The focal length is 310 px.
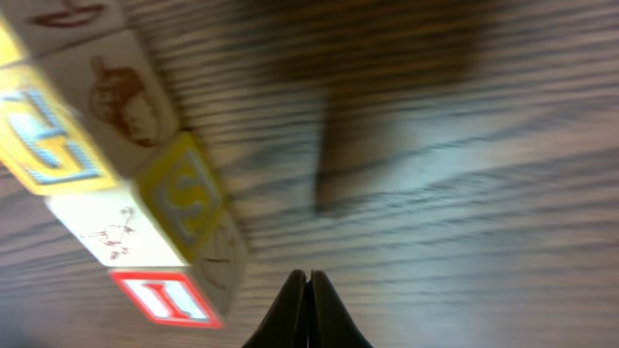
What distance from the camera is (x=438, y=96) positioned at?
7.7 cm

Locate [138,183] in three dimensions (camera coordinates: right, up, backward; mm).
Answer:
(-42, -3, -79)

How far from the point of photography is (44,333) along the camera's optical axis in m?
0.23

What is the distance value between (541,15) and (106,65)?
0.10m

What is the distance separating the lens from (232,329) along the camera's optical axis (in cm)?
16.9

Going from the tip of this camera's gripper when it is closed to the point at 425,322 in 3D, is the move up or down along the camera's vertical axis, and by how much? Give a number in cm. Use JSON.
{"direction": "down", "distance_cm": 2.8}

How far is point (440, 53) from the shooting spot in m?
0.07

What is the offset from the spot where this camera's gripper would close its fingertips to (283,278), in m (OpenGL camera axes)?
(-0.010, -0.010, -0.039)

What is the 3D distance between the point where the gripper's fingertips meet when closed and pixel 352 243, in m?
0.03

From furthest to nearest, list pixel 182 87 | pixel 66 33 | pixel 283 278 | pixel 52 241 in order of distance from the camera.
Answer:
pixel 52 241, pixel 283 278, pixel 182 87, pixel 66 33

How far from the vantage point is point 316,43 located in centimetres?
7.6

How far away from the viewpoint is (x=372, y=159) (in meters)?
0.09

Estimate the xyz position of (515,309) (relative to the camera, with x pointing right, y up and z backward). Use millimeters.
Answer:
(77, -51, -115)

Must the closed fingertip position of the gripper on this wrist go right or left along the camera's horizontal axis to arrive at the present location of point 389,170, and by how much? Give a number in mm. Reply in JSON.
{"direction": "right", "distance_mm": 24}

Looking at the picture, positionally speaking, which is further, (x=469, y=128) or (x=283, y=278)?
(x=283, y=278)

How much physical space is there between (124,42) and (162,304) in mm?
81

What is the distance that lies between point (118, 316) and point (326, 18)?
0.21 metres

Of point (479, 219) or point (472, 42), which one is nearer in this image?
point (472, 42)

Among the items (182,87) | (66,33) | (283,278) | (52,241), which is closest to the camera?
(66,33)

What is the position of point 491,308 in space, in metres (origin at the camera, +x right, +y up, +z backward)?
(0.070, -0.051, -0.118)

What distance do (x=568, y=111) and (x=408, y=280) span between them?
0.246ft

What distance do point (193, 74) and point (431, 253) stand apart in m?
0.10

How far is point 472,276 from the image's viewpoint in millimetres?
110

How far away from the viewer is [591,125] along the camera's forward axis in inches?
2.88

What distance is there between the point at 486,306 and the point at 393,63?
100mm

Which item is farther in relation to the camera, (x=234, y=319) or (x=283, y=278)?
(x=234, y=319)

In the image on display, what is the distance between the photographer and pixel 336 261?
0.12 meters
